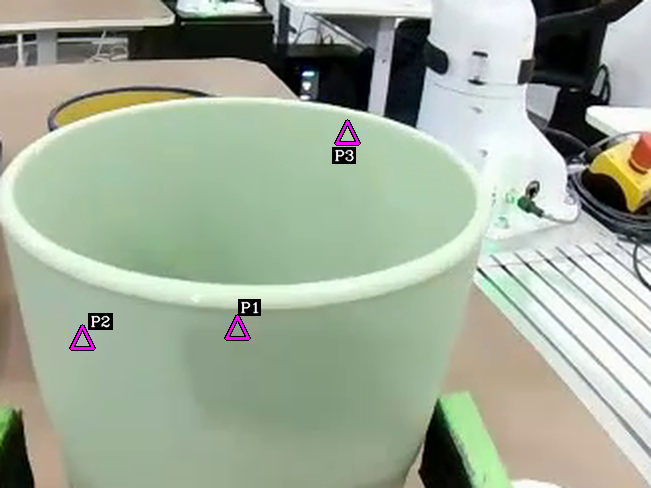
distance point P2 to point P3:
6.5 cm
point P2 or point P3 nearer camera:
point P2
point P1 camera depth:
8.3 cm
